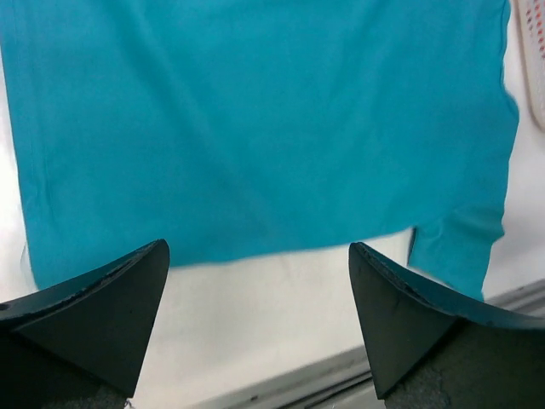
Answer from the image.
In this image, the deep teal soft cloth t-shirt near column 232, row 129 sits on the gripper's left.
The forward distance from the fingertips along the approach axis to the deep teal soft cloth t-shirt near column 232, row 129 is 15 centimetres.
